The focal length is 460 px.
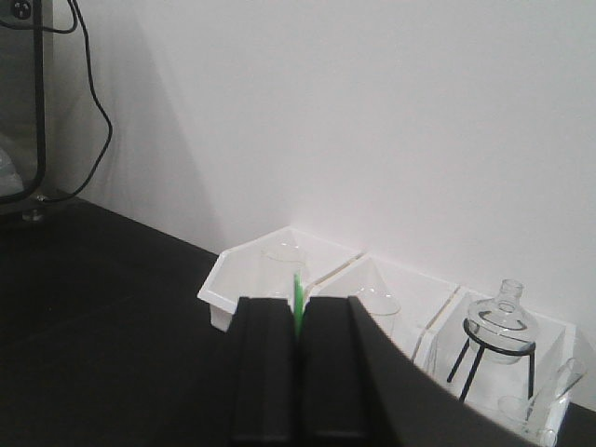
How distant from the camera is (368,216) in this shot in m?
0.773

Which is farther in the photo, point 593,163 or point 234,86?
point 234,86

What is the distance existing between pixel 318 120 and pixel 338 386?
725 mm

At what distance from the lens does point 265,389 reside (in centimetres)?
8.6

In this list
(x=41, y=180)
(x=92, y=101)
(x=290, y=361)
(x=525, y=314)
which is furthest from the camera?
(x=92, y=101)

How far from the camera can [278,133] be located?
32.92 inches

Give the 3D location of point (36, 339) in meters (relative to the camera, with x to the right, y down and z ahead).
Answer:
(-0.356, 0.178, 0.631)

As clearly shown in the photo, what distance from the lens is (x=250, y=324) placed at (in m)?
0.110

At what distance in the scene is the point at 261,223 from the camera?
0.898 metres

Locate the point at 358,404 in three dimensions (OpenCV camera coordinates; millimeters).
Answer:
(11, 36, 85)

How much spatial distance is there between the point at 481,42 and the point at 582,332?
423 mm

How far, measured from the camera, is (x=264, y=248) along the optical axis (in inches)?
30.67

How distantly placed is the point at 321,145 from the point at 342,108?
7.4cm

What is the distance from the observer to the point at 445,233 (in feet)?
2.326

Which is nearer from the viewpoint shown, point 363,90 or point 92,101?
point 363,90

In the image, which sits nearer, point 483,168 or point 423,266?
point 483,168

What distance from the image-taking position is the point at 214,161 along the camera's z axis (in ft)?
3.058

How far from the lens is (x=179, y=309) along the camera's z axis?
747mm

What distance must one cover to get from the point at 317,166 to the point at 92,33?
0.642 metres

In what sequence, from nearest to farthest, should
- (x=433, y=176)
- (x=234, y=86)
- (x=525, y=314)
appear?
(x=525, y=314) → (x=433, y=176) → (x=234, y=86)

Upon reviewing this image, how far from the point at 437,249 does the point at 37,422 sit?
1.874 ft

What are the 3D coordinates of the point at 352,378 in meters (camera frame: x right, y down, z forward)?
(0.011, 0.034, 0.093)

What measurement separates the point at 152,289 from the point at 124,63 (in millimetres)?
523
